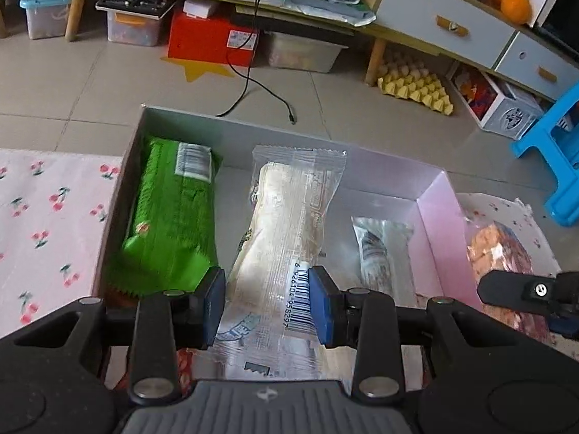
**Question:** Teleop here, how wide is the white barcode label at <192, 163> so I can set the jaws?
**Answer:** 0.8 inches

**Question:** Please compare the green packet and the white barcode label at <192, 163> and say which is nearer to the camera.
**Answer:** the green packet

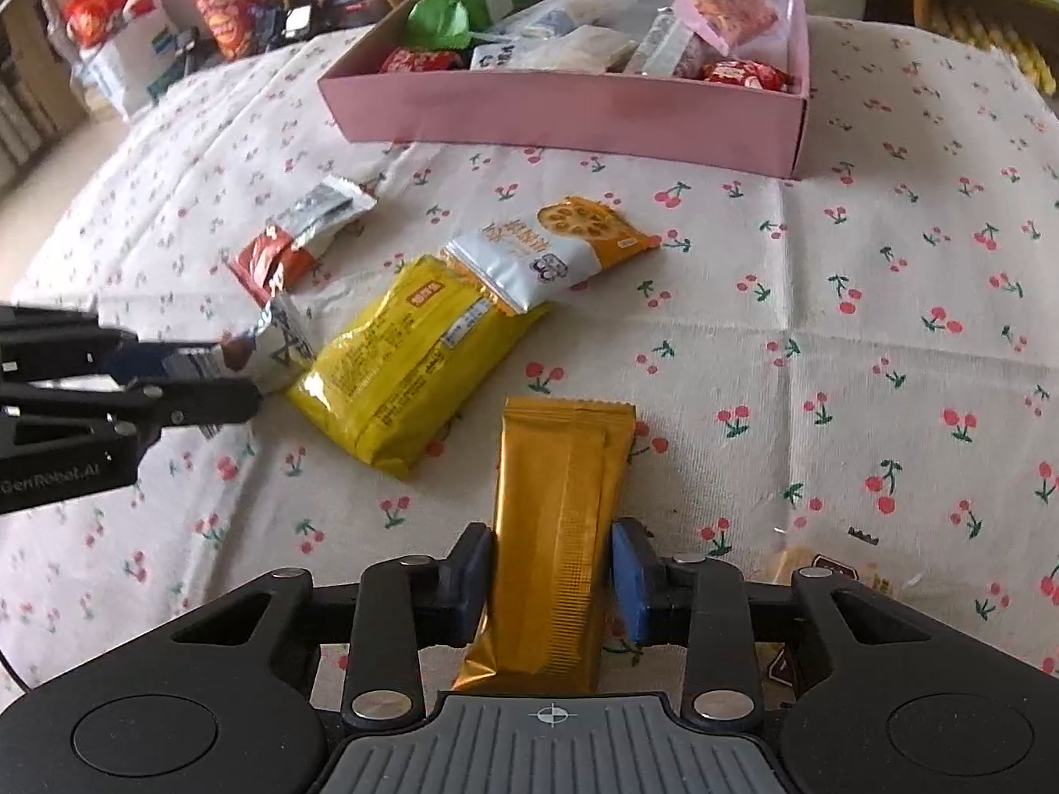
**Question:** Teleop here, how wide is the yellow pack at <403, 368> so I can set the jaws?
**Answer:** 2.9 inches

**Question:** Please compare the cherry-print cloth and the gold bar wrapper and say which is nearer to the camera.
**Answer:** the gold bar wrapper

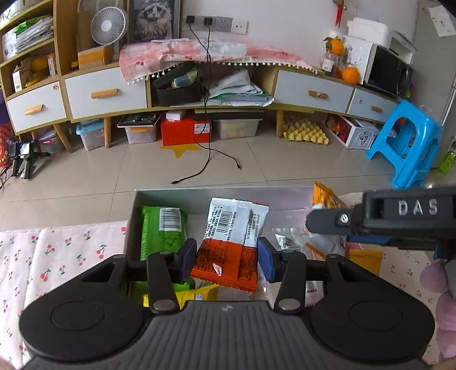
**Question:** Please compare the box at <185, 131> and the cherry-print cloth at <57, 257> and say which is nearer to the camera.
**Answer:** the cherry-print cloth

